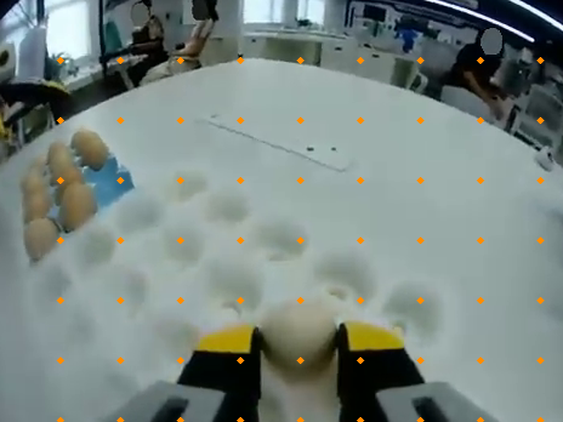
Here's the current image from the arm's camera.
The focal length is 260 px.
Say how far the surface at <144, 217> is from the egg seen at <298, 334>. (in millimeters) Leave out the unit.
156
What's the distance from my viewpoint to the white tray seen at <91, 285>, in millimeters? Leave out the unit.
139
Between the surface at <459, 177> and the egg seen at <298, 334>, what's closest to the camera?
egg seen at <298, 334>
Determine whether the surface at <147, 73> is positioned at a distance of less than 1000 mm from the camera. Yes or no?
No
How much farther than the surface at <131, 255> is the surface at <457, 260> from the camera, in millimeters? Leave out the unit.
35
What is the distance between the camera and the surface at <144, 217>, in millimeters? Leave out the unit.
189
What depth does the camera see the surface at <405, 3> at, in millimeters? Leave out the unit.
3556
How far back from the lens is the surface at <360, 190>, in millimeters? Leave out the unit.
271
